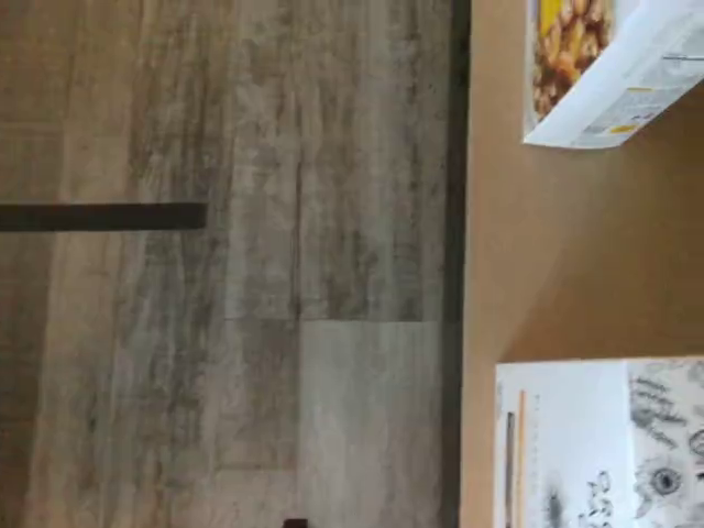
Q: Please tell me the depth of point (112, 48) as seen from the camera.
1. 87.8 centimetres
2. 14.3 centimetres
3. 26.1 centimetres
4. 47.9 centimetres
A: 4.
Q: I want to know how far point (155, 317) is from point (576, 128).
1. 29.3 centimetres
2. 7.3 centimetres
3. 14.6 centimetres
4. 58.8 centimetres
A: 1.
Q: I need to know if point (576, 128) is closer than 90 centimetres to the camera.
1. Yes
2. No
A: 1.
